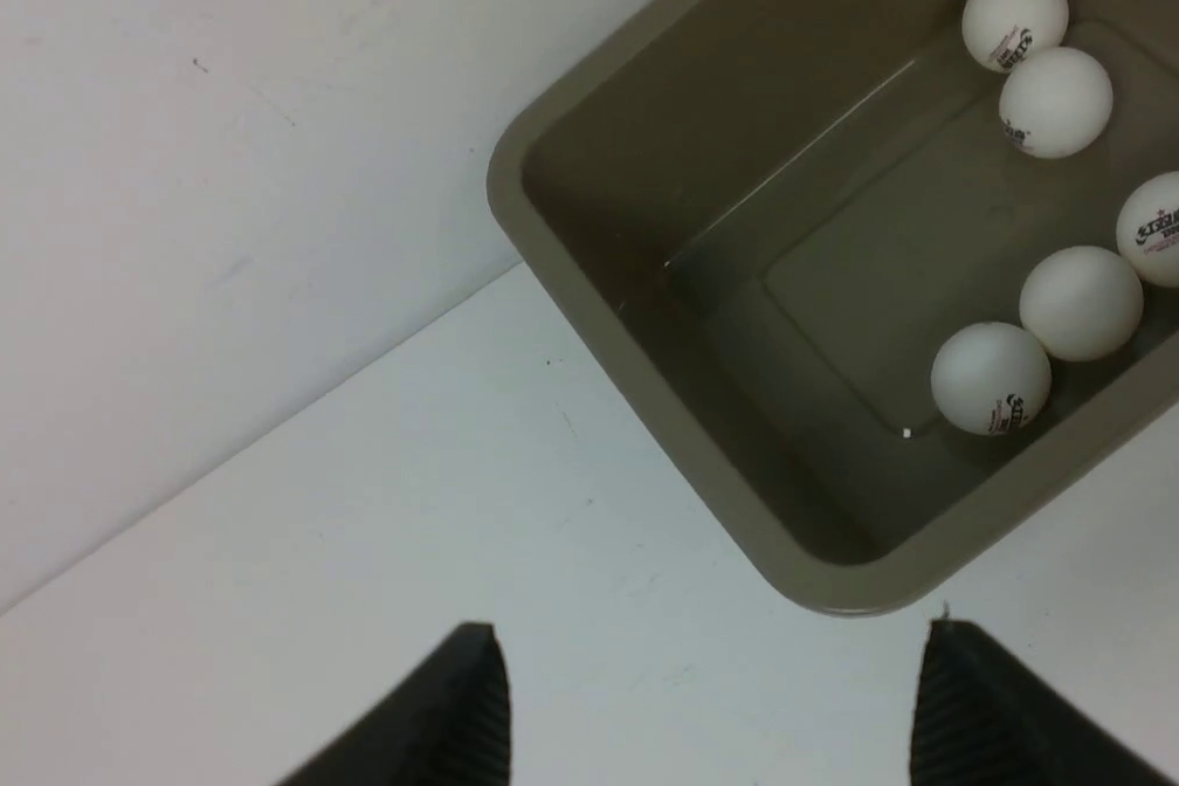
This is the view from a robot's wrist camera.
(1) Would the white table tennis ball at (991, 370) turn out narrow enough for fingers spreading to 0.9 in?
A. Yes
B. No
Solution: B
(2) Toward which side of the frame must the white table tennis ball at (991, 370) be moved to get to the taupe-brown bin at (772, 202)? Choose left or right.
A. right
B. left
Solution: B
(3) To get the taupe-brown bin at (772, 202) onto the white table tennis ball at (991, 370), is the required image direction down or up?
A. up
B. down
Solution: B
